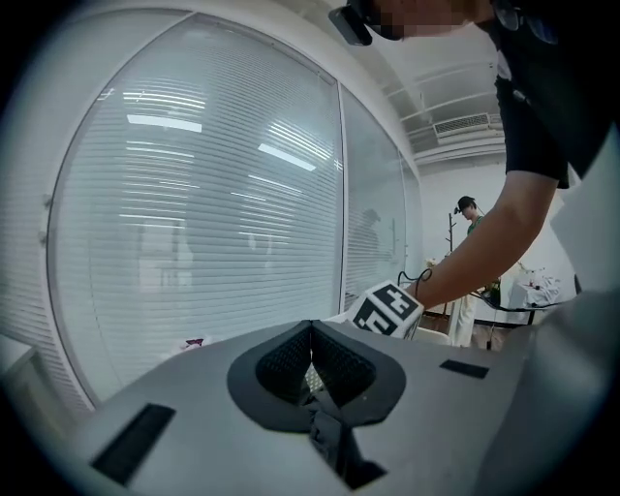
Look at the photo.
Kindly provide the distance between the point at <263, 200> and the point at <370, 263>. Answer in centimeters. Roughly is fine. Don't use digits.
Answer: seventy-three centimetres
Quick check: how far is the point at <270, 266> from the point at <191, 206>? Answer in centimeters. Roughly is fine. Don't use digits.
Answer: thirty-one centimetres
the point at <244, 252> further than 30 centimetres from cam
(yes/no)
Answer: yes
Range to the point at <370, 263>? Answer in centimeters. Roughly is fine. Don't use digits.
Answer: eighty-nine centimetres
